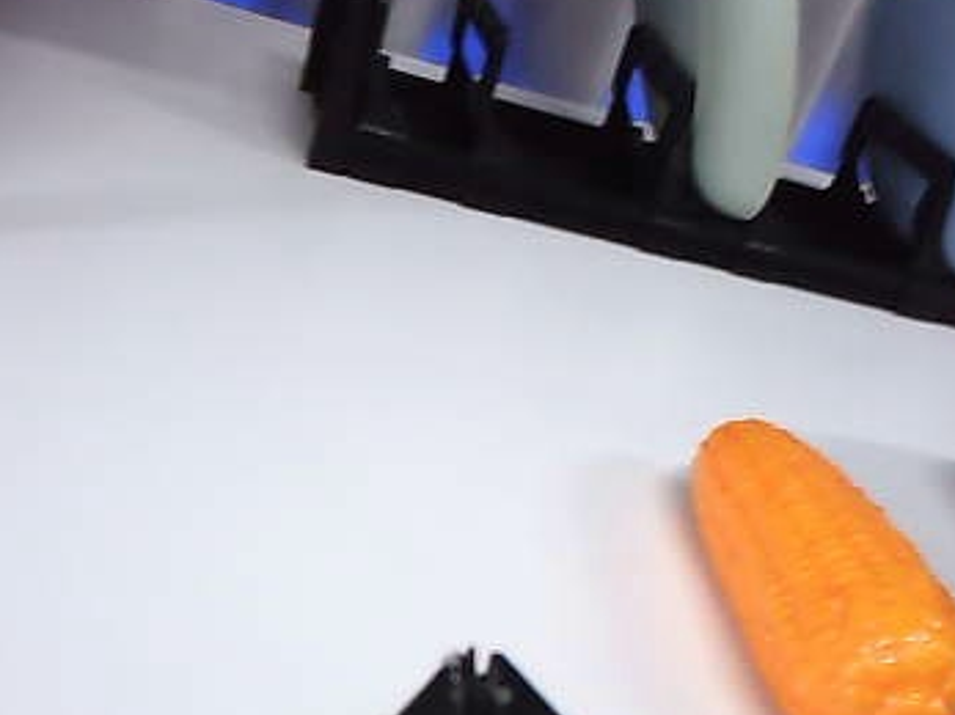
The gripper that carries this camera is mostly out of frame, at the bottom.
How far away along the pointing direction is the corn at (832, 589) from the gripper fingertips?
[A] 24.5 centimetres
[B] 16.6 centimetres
B
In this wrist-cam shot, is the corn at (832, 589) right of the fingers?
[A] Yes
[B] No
A
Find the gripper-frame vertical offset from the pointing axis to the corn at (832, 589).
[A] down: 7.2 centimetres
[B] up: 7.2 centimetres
A
